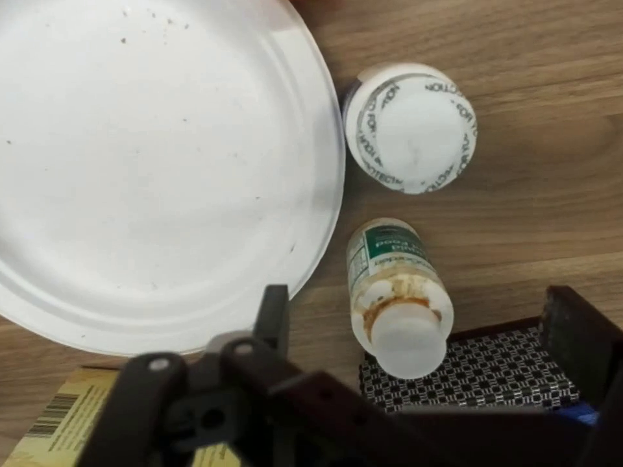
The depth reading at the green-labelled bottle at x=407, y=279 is 18.8 cm.
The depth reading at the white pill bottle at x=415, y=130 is 15.7 cm.
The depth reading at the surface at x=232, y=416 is 11.5 cm.
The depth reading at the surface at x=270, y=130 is 23.9 cm.
